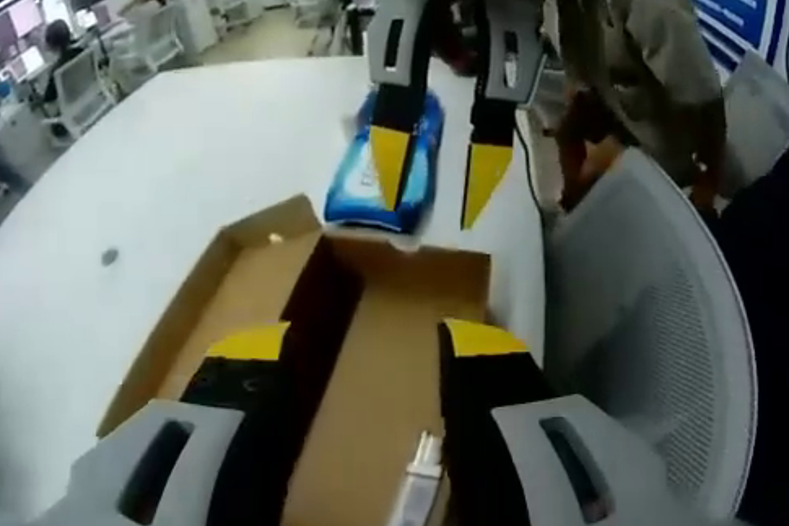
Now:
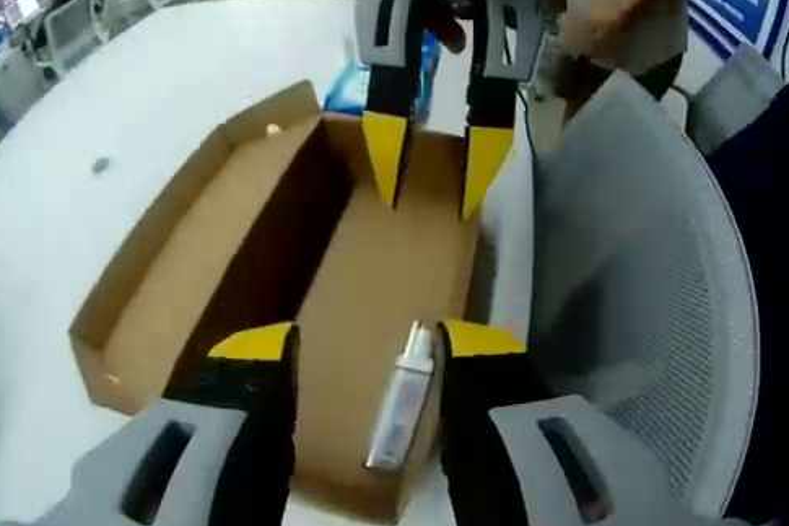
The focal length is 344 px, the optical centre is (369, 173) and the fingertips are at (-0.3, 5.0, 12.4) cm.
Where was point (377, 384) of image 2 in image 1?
[390, 482]
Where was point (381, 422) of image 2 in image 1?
[393, 518]
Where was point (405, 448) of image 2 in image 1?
out of view
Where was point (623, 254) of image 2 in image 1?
[630, 317]
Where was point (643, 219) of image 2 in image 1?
[647, 279]
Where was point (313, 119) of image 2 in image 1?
[314, 235]
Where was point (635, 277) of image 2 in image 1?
[641, 338]
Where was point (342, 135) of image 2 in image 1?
[346, 247]
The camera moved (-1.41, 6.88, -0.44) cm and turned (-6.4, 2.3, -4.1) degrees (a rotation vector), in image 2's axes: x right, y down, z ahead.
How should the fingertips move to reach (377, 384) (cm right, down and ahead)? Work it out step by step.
Match in image 1: (390, 482)
Lens distortion: too large to triangulate
Depth ≈ 23.2 cm
Right of the camera ≈ 0.7 cm
Down from the camera ≈ 16.5 cm
Offset = (right, down, depth) - fingertips = (0.7, 16.5, 23.2) - (-0.3, 5.0, 12.4) = (1.0, 11.5, 10.8) cm
Would closing now pinch that exact spot? no
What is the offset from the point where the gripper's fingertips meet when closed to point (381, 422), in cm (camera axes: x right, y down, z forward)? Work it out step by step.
Match in image 1: (393, 518)
Lens distortion: too large to triangulate
Depth ≈ 19.5 cm
Right of the camera ≈ 0.9 cm
Down from the camera ≈ 17.5 cm
Offset = (right, down, depth) - fingertips = (0.9, 17.5, 19.5) - (-0.3, 5.0, 12.4) = (1.2, 12.5, 7.1) cm
Would closing now pinch that exact spot? no
